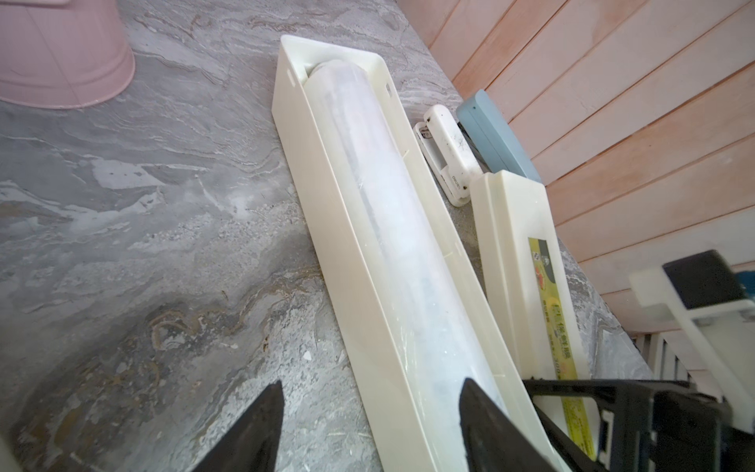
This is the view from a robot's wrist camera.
Operator: Report fingertip-to-yellow-green label range. Answer in cm.
Robot: around 18.8 cm
